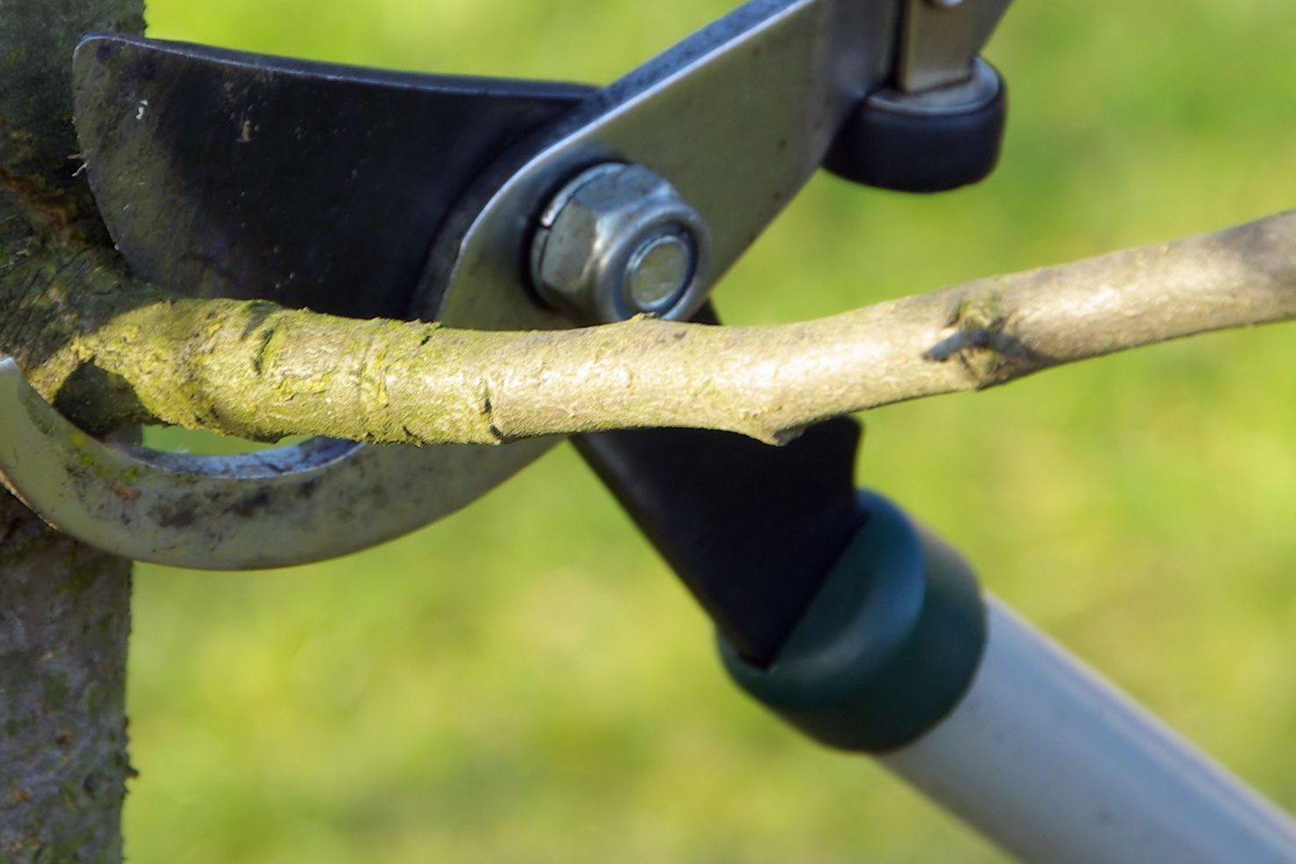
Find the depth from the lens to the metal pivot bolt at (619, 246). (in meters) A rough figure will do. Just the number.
0.47

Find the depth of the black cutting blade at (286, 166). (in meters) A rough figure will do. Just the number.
0.46

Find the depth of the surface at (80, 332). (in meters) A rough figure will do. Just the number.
0.43

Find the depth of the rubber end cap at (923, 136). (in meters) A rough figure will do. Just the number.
0.51

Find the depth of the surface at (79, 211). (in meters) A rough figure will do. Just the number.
0.44

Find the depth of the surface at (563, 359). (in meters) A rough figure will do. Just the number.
0.38

